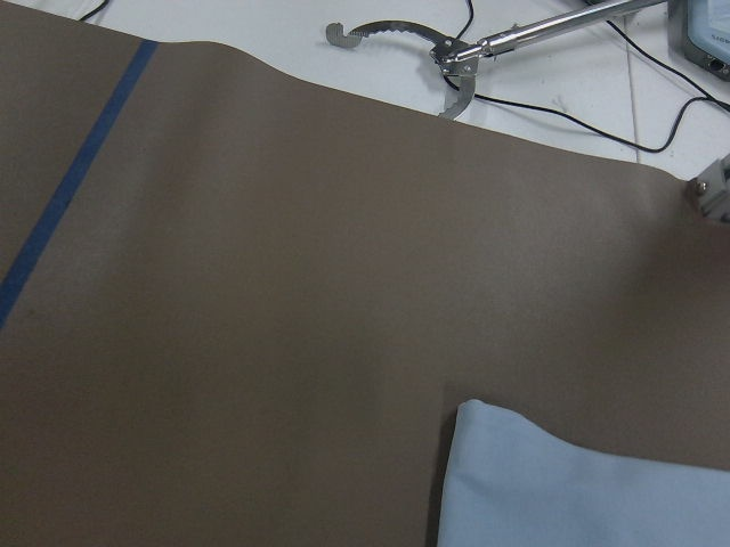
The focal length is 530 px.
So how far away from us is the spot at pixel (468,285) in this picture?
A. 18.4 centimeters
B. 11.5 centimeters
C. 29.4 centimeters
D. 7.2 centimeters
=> C
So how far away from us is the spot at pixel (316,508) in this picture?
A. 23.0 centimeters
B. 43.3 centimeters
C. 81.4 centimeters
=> A
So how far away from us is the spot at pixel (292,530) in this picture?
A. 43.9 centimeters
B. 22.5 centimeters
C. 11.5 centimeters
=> B
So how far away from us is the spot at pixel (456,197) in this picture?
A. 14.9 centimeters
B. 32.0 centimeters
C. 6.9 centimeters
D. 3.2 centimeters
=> B
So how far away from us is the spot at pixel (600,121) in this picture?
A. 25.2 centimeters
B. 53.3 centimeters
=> B
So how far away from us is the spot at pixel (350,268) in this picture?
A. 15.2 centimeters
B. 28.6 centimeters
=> B
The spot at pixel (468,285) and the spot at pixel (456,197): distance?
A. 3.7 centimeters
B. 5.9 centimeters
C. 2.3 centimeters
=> B
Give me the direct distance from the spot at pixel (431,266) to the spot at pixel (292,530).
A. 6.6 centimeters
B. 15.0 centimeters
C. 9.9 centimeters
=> B
